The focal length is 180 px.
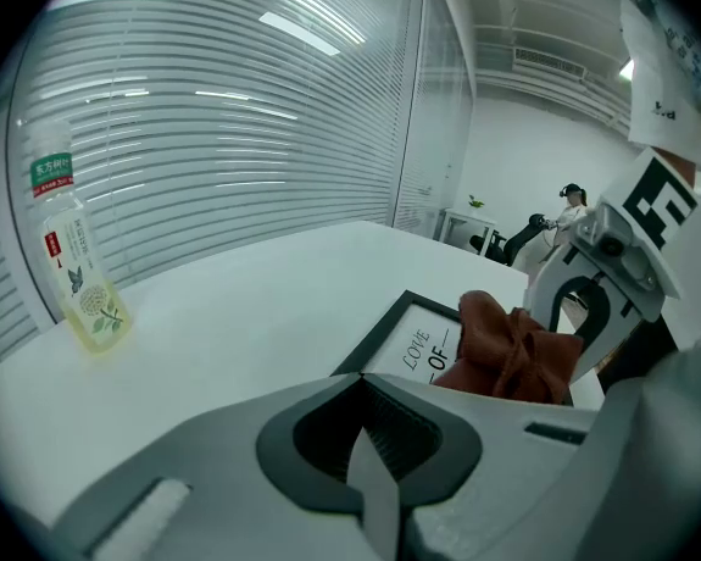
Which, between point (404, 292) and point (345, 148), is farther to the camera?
point (345, 148)

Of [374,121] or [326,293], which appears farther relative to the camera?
[374,121]

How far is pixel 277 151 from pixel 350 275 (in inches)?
12.03

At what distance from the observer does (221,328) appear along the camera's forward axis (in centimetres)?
16.1

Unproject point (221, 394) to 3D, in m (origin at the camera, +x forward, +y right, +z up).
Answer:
(0.104, -0.093, -0.079)

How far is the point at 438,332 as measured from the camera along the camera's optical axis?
170 mm

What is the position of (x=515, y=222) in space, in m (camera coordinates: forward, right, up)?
(1.752, 2.041, 0.756)

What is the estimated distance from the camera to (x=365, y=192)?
625mm

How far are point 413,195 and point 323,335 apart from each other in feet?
3.225

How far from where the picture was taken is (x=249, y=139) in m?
0.274

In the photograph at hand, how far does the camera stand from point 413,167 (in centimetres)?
80.3

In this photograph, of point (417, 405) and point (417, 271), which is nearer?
point (417, 405)

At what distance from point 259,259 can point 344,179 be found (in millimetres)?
370

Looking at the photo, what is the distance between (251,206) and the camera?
345 millimetres

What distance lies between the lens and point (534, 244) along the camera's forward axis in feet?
5.056

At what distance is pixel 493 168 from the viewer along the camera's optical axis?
172.8 centimetres

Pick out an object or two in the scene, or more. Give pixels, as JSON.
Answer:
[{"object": "cloth", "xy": [511, 349]}]

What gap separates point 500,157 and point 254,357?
2.941 metres
